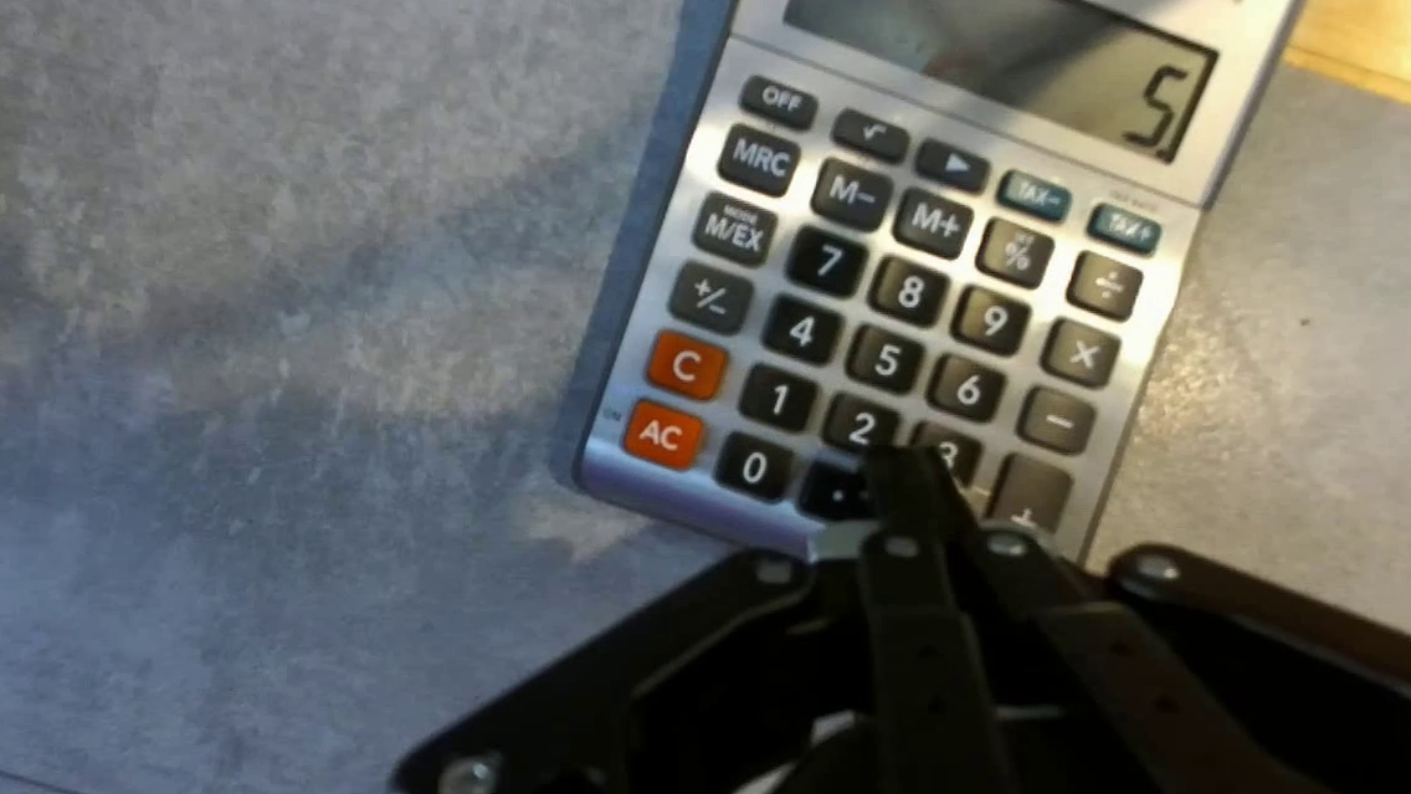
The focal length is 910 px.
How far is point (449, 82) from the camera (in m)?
0.190
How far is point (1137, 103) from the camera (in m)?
0.180
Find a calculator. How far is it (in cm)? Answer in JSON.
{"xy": [974, 114], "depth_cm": 18.0}
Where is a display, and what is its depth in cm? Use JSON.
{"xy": [942, 15], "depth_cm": 17.8}
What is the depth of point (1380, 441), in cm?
20.0
